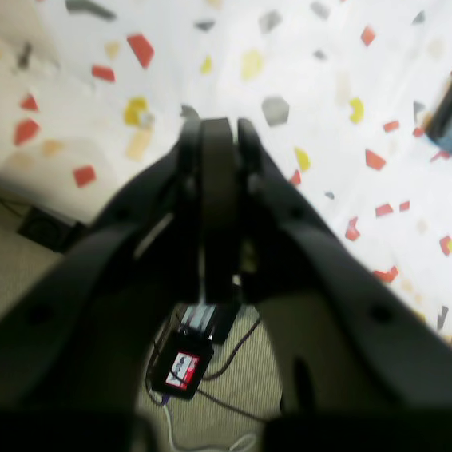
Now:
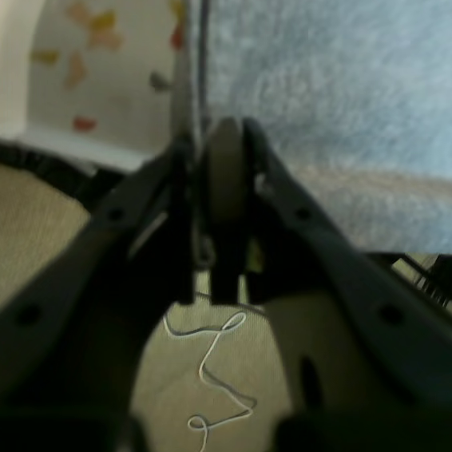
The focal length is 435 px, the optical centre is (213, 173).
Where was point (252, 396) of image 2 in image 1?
out of view
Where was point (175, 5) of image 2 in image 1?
[300, 153]
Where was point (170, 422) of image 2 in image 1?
out of view
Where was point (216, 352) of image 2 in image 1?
out of view
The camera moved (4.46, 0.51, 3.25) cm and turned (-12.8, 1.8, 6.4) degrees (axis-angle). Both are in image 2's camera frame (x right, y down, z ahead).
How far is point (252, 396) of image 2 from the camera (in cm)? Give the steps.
Match in image 1: out of view, so can't triangulate
Depth by eye ~ 135.1 cm
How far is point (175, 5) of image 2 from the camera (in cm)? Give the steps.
Match in image 1: (300, 153)
Lens distortion: small
Without the rotation = (300, 153) rotated by (12.8, -1.8, -6.4) degrees = (281, 44)
Shift in x = 281 - 175 = 106 px
Pixels from centre = 281 - 213 = 68 px
Depth = (focal length * move right - pixels from centre * move ahead) / shift = (435 * 4.46 - 68 * 3.25) / 106 = (1940.1 - 221) / 106 = 1719.1 / 106 = 16.2 cm
